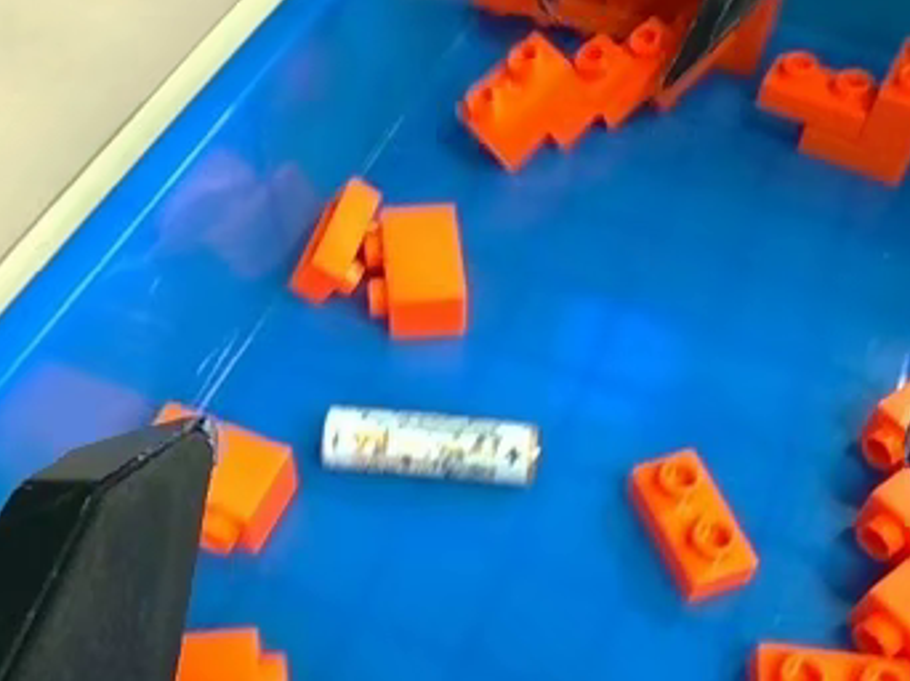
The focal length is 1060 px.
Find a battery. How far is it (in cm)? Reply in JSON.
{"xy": [376, 440], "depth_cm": 21.8}
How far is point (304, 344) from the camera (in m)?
0.245
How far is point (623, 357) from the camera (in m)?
0.248
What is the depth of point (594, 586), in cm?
21.4
